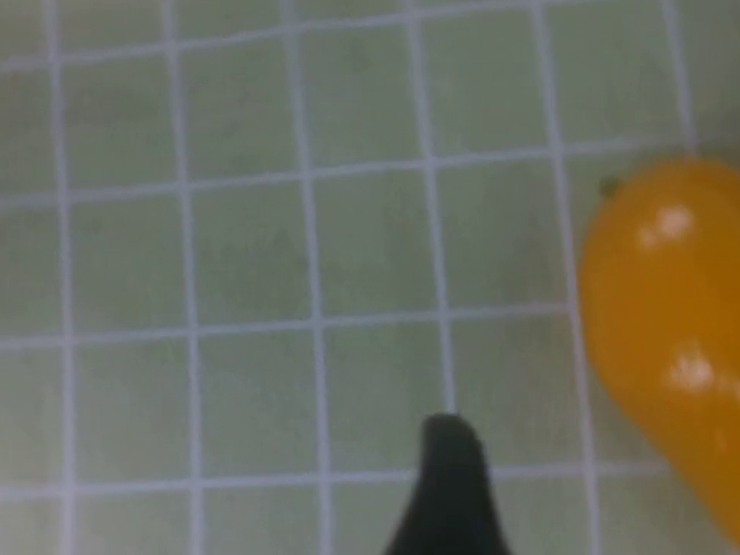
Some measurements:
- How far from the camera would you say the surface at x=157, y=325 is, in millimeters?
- 279 mm.
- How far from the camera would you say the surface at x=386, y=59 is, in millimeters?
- 282 mm.
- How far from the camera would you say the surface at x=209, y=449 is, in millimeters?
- 274 mm.
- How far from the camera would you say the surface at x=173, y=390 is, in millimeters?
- 276 mm.
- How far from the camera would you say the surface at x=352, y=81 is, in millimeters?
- 282 mm.
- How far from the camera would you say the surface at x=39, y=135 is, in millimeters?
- 288 mm.
